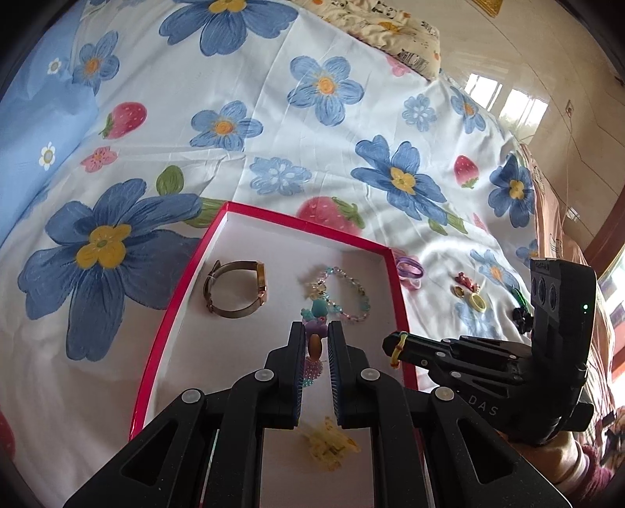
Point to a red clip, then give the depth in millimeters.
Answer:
[465,279], 369 millimeters

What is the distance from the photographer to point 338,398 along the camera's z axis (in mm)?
72

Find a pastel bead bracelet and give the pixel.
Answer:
[348,289]

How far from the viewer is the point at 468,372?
0.125 metres

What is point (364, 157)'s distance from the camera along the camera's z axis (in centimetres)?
52.4

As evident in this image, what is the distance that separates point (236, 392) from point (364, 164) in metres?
0.551

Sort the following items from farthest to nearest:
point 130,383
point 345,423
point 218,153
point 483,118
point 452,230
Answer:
point 483,118, point 452,230, point 218,153, point 130,383, point 345,423

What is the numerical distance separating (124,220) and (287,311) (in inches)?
9.72

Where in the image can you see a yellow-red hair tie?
[399,348]

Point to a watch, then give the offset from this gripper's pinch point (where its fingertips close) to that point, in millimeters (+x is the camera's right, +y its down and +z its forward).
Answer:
[236,291], offset (-75, -12, 87)

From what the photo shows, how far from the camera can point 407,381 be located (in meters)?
0.194

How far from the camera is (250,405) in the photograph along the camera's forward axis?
0.208 ft

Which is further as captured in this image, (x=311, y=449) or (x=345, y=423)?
(x=311, y=449)

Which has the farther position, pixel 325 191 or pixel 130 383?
pixel 325 191

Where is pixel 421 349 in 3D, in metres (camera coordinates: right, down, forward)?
(0.078, 0.061, 0.160)

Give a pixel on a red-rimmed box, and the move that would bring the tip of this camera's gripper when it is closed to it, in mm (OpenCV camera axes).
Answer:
(188, 274), offset (-110, -29, 55)

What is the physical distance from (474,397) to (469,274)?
0.354 meters

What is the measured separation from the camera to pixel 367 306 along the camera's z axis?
25.7cm

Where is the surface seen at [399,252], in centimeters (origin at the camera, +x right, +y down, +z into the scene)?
(13.3, -2.4, 36.9)

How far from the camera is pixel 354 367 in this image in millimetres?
83

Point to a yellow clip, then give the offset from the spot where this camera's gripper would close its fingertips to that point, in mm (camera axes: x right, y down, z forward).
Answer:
(328,442), offset (9, 87, 5)

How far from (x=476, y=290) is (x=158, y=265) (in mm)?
483

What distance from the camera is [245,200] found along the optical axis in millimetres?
352
